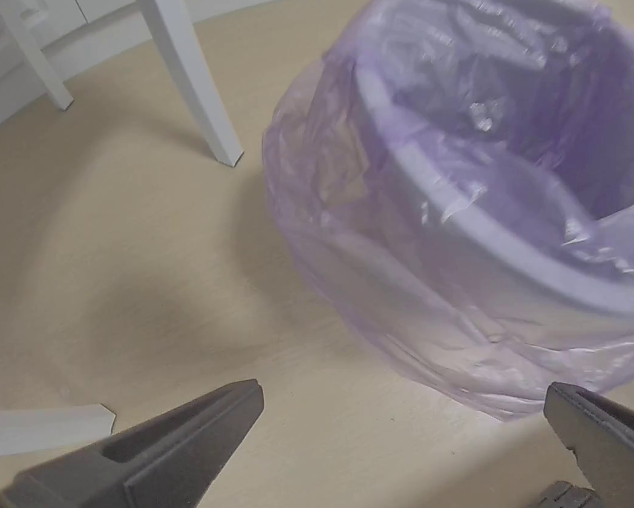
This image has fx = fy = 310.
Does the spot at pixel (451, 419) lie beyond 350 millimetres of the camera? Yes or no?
No

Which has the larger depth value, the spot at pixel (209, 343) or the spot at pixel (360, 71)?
The spot at pixel (209, 343)

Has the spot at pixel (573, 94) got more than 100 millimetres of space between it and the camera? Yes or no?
Yes

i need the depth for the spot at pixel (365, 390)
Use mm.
295 millimetres

